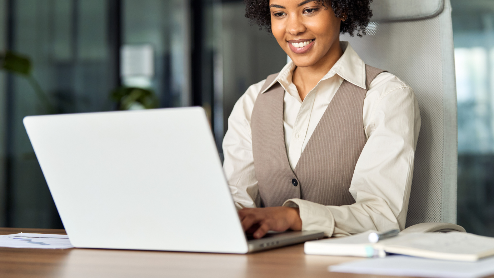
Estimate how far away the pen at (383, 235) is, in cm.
96.0
